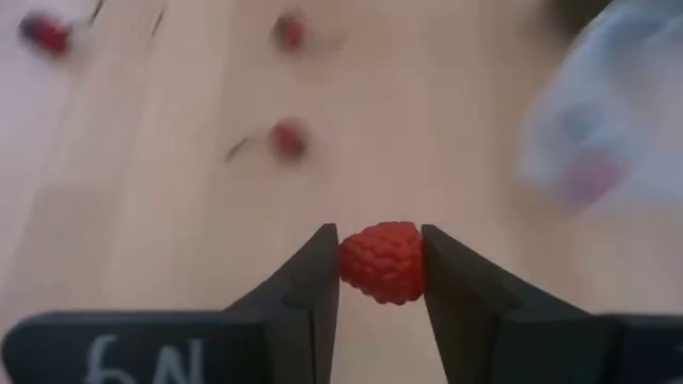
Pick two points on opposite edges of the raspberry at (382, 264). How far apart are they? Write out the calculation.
True span ≈ 2.2 cm
Endpoints: (382, 223), (382, 303)
Apparent span = 303 - 223 = 80 px
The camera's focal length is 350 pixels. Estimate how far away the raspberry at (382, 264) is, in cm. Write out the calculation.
Depth = focal length · true span / apparent span = 350 · 2.2 / 80 = 9.6 cm
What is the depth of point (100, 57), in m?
0.226
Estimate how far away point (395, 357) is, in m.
0.189
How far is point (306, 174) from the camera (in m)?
0.217
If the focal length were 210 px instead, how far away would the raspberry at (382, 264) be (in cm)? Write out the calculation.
Depth = focal length · true span / apparent span = 210 · 2.2 / 80 = 5.8 cm
